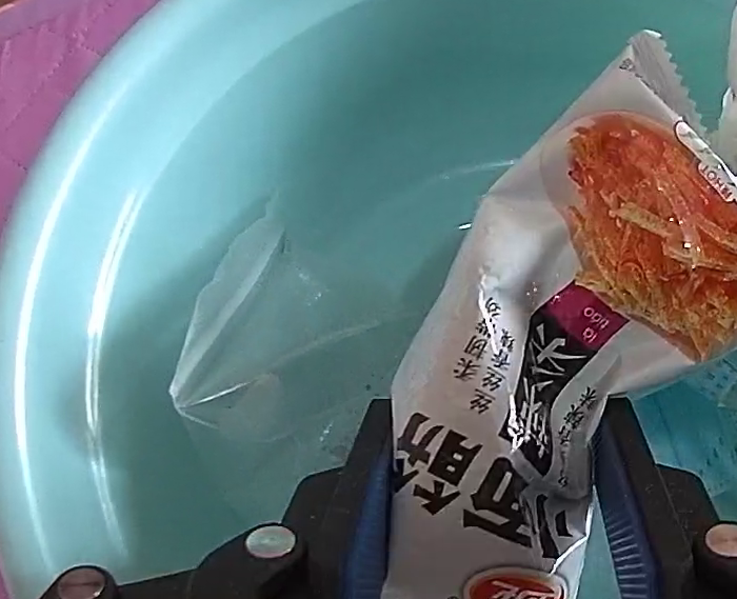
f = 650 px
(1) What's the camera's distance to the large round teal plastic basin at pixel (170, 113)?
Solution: 15.5 cm.
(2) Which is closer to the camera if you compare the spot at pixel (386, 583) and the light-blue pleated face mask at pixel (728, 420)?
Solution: The spot at pixel (386, 583).
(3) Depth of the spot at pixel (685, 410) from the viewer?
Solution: 18.0 cm.
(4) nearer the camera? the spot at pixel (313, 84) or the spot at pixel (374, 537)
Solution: The spot at pixel (374, 537).
